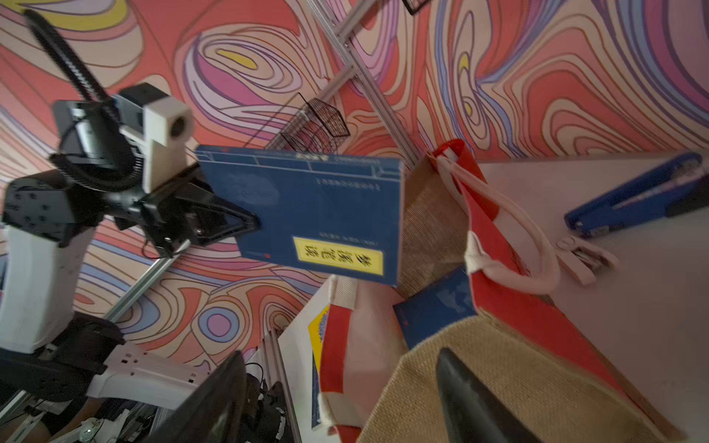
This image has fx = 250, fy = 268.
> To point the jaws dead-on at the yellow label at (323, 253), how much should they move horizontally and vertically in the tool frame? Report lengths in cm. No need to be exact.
left: 2 and down: 5
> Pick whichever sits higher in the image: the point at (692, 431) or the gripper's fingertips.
the gripper's fingertips
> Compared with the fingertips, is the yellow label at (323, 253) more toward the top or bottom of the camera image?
top
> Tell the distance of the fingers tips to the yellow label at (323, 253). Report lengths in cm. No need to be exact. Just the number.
16
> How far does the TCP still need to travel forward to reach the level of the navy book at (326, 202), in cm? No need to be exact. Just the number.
14
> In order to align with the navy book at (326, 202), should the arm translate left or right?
left
